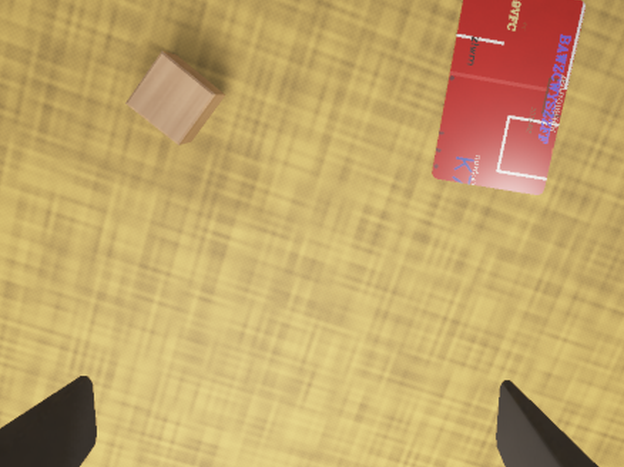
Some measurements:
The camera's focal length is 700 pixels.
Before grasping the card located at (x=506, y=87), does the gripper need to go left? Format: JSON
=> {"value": false}
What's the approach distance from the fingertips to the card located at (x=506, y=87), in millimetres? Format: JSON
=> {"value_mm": 174}
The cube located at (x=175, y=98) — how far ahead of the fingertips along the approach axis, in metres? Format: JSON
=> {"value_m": 0.150}
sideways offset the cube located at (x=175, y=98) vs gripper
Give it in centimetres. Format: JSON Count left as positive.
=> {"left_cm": 5.8}
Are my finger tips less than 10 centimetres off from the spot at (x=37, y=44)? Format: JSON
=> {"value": false}
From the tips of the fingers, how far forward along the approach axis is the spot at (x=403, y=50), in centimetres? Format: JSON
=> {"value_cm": 17.5}
